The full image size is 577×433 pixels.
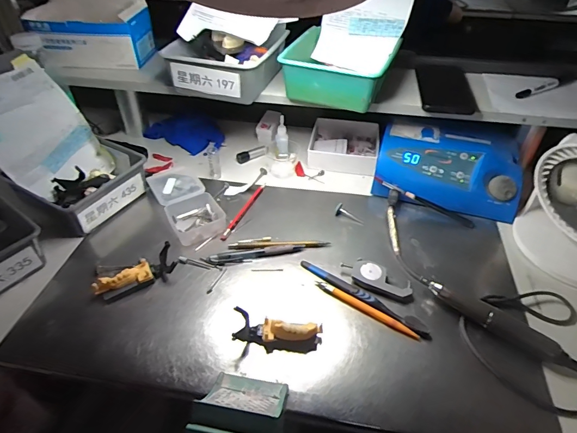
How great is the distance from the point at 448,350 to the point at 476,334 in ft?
0.156

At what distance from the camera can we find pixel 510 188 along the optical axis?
23.78 inches

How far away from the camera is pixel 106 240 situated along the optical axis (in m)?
0.590

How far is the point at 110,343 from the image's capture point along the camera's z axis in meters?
0.448

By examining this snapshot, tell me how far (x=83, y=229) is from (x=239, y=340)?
286 millimetres

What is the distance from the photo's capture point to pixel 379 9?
0.668m

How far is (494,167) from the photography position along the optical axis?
612 millimetres

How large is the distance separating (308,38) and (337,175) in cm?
24.0

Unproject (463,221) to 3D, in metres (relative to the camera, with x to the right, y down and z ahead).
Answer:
(0.274, 0.008, 0.614)

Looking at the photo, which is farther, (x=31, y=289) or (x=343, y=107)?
(x=343, y=107)

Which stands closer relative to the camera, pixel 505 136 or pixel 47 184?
pixel 47 184

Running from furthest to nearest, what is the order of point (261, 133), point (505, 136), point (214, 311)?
point (261, 133), point (505, 136), point (214, 311)

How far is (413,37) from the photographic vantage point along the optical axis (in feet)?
4.587

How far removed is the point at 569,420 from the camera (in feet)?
1.307

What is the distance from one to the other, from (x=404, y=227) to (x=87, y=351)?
0.459m

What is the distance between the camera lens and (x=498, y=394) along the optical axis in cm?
42.0

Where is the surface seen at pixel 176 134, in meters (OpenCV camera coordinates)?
(-0.221, -0.162, 0.778)

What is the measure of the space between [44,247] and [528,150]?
2.511ft

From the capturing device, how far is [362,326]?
473 millimetres

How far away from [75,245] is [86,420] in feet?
0.773

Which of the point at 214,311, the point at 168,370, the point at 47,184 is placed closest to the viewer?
the point at 168,370

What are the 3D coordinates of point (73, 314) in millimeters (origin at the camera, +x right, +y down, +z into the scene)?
(-262, 119, 478)

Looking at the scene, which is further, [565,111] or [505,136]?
[505,136]
